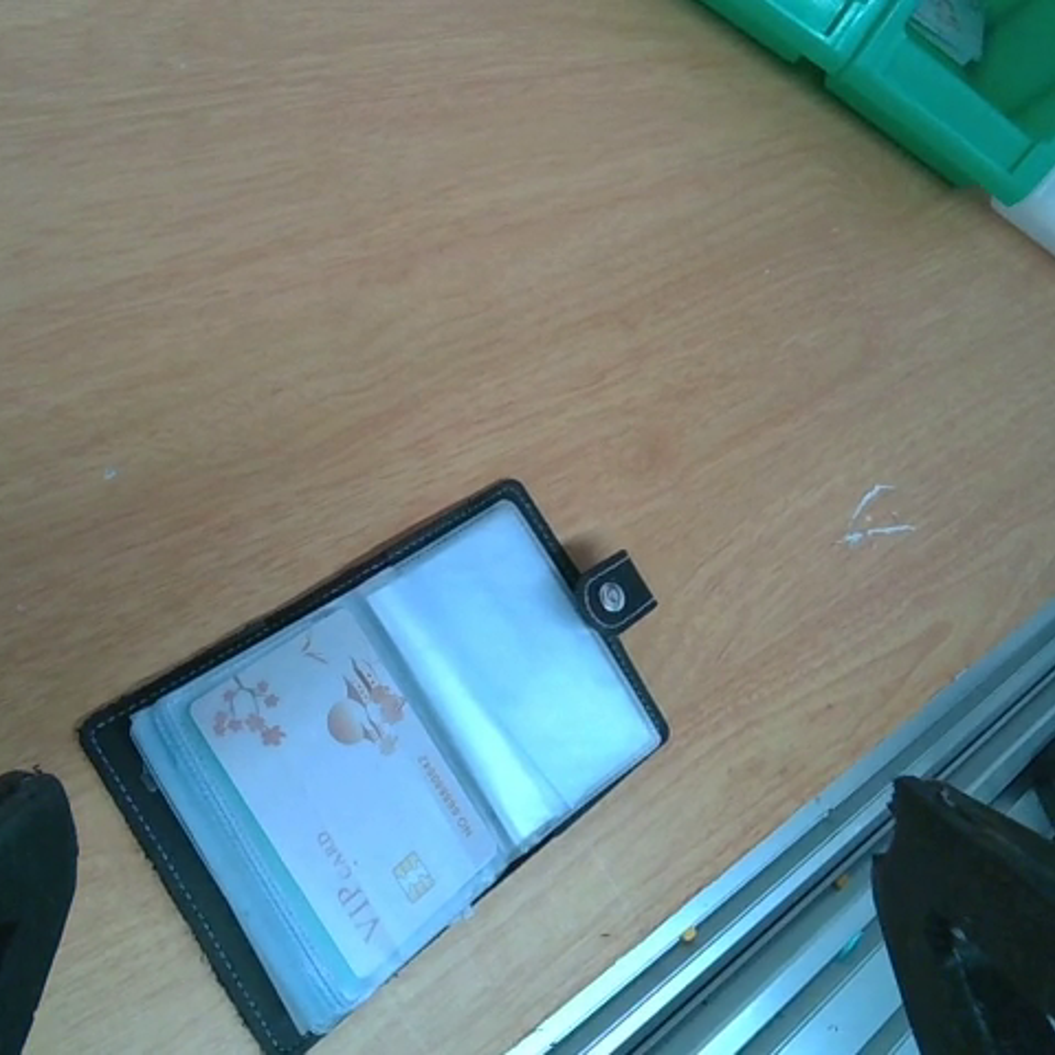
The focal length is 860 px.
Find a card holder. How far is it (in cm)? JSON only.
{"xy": [326, 785], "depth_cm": 23.4}
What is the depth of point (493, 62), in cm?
34.7
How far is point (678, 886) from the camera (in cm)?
28.4
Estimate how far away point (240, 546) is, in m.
0.254
